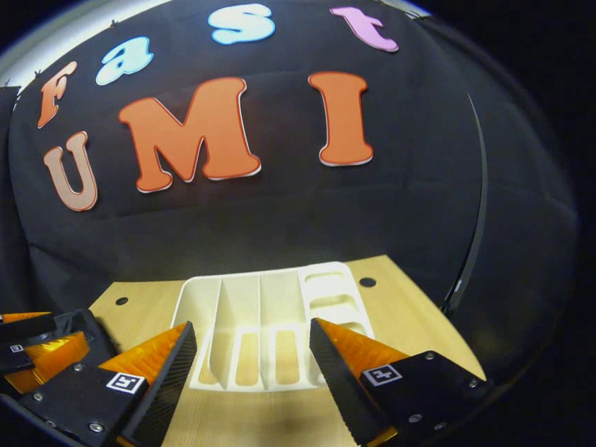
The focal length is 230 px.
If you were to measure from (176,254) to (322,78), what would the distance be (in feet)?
2.328

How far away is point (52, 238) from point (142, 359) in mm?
1018

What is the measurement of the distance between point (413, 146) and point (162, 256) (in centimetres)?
85.4

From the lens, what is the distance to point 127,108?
15.48 inches

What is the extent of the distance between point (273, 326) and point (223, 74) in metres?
0.698

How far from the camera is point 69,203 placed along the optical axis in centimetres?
47.1

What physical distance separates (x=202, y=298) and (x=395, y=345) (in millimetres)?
449

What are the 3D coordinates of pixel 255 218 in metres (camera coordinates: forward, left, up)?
(0.588, 0.111, 0.014)

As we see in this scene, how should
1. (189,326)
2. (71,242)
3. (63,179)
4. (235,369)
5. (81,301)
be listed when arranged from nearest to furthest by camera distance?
(189,326) < (235,369) < (63,179) < (71,242) < (81,301)

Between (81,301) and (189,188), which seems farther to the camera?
(81,301)

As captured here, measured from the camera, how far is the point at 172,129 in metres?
0.441

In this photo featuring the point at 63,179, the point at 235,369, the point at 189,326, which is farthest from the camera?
the point at 63,179

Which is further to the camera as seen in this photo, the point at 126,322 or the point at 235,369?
the point at 126,322

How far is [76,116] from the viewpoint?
0.360 m

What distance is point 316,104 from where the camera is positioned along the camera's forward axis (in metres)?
0.461

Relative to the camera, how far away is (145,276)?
668 mm

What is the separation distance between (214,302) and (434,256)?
2.598 feet

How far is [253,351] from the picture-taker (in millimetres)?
410

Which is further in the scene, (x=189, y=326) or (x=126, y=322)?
(x=126, y=322)

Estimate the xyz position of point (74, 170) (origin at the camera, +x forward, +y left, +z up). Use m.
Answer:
(0.428, 0.696, 0.219)

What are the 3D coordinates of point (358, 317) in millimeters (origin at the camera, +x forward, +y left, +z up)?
(322, -104, -165)

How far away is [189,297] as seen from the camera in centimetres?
41.0

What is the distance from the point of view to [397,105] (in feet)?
1.588
